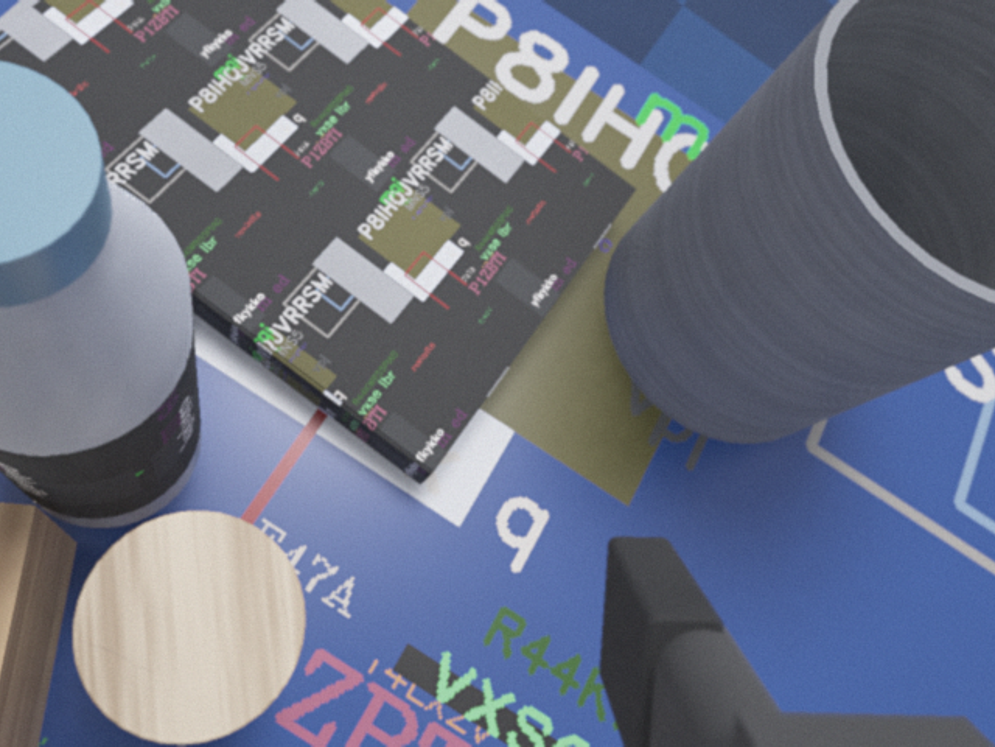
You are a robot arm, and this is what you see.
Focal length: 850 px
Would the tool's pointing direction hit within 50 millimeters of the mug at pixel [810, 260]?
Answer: No.
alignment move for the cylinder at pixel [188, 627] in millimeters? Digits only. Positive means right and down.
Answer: [-18, +18]
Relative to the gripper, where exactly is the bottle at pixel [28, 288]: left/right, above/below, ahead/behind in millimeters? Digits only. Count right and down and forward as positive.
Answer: [-27, -45, -2]
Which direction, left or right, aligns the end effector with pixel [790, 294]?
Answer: right
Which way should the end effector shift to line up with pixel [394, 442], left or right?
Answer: right
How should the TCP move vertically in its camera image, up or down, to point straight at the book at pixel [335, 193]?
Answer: up
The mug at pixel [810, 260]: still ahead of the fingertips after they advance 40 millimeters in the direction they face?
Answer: Yes.
